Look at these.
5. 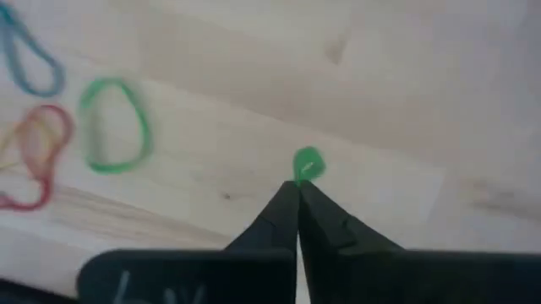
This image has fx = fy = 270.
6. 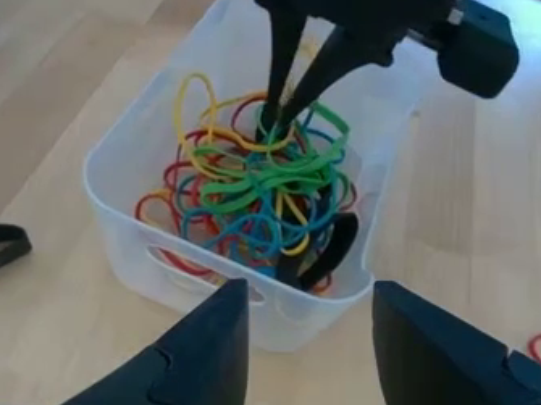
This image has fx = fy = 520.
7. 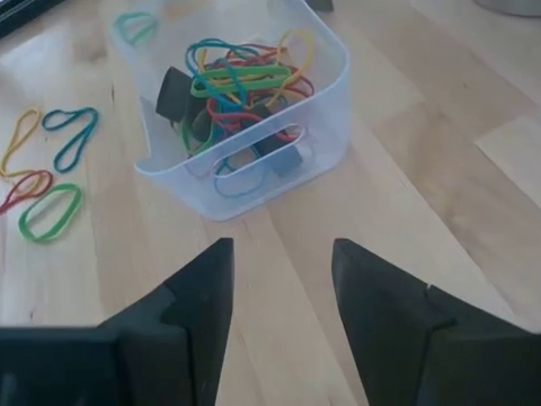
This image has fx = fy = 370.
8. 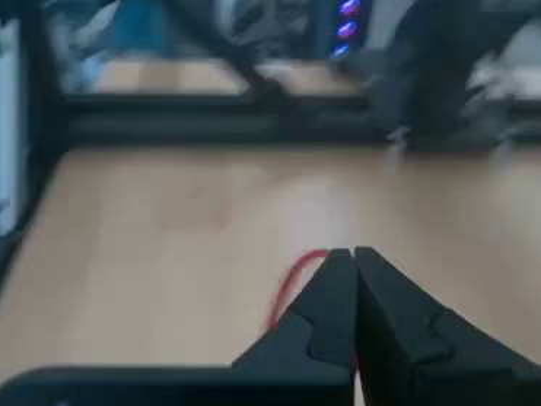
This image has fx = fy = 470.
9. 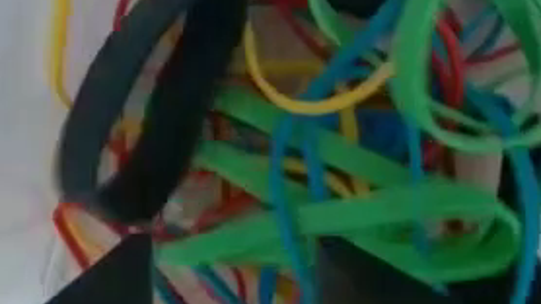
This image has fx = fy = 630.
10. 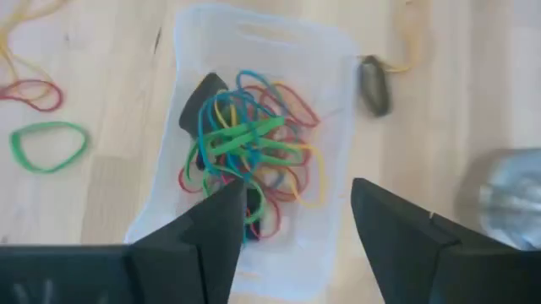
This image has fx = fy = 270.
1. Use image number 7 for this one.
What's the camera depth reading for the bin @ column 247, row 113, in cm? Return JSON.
{"value_cm": 27.0}
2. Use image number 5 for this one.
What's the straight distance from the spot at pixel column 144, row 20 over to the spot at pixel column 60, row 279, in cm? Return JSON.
{"value_cm": 21.0}
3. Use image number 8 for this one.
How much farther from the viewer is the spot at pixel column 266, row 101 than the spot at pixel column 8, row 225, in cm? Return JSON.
{"value_cm": 8.8}
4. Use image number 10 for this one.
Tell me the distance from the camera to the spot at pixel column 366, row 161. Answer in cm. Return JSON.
{"value_cm": 27.8}
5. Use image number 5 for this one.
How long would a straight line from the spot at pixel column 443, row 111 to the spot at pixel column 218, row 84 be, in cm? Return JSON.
{"value_cm": 15.0}
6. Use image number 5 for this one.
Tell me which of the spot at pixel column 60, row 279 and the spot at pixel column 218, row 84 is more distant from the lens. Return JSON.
{"value": "spot at pixel column 60, row 279"}
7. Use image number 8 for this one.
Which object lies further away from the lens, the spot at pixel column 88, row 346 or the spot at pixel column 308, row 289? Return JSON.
{"value": "spot at pixel column 88, row 346"}
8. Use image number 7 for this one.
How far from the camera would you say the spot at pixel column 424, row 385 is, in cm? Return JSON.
{"value_cm": 6.5}
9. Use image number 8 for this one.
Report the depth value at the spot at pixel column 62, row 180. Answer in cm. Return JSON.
{"value_cm": 39.2}
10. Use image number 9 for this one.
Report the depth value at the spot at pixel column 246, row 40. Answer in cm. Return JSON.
{"value_cm": 13.7}
